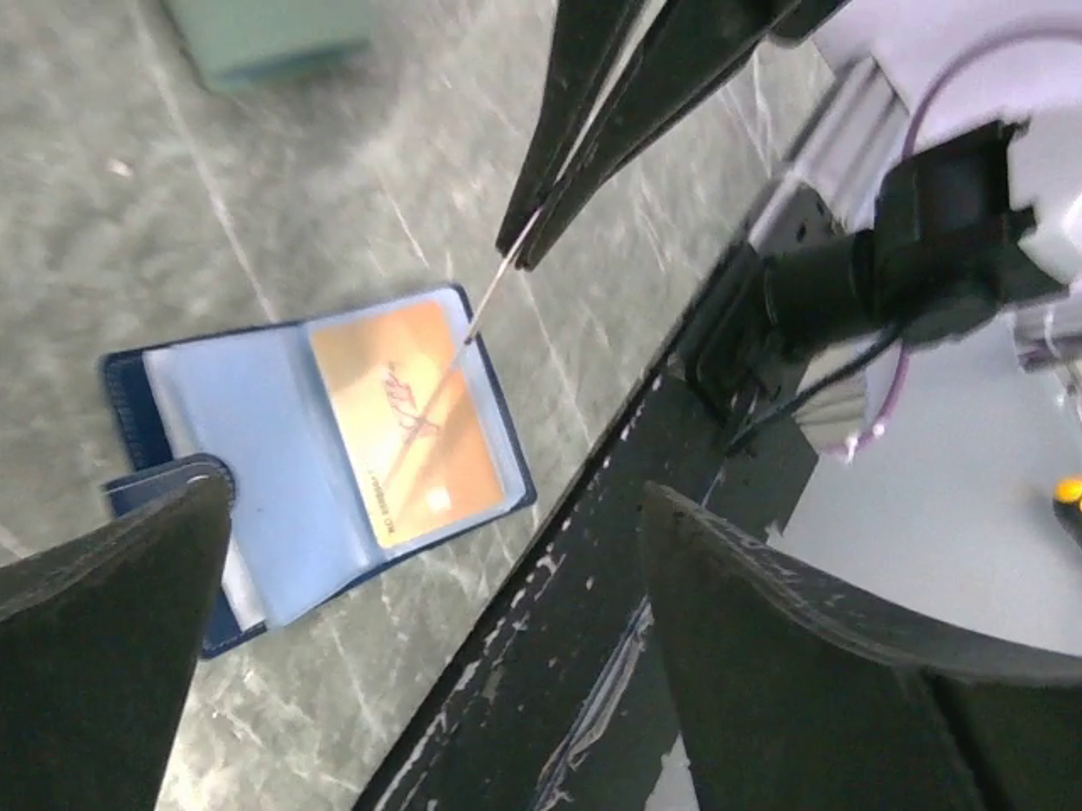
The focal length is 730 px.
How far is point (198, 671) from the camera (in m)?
0.250
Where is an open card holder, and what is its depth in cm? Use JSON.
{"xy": [252, 446], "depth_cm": 24.0}
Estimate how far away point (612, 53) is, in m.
0.141
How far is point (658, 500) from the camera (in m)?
0.137
